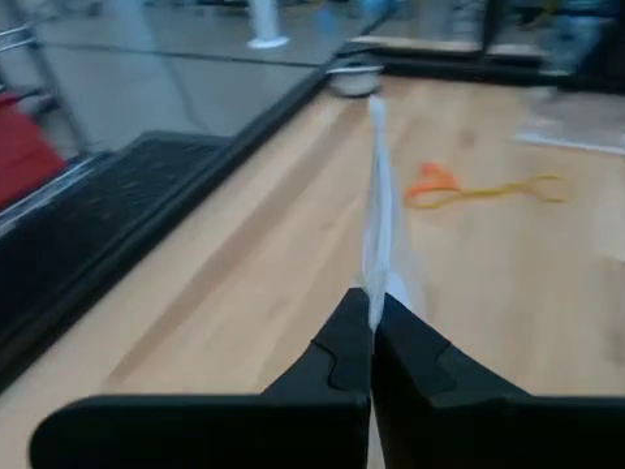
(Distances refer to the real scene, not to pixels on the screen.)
* **the spot at <328, 198> distance from the spot at <470, 181>:** 5.3 inches
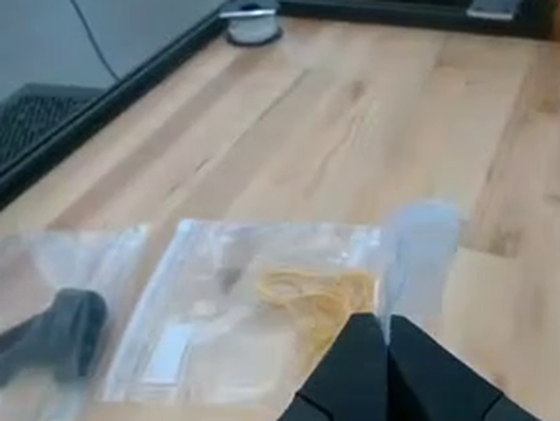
* **the spot at <367, 47> distance from the spot at <111, 6>:** 109.2 inches
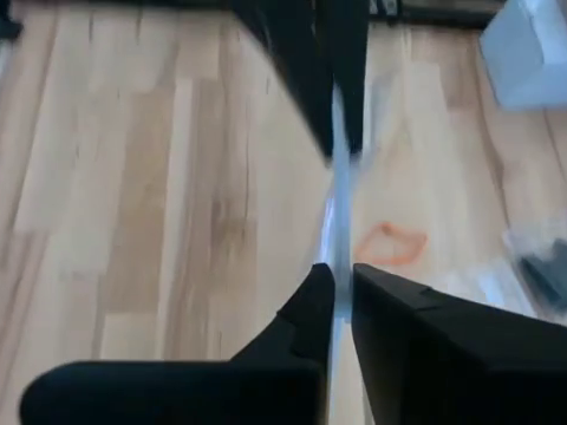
* **the spot at <371, 257> distance from the spot at <115, 100>:** 12.2 inches
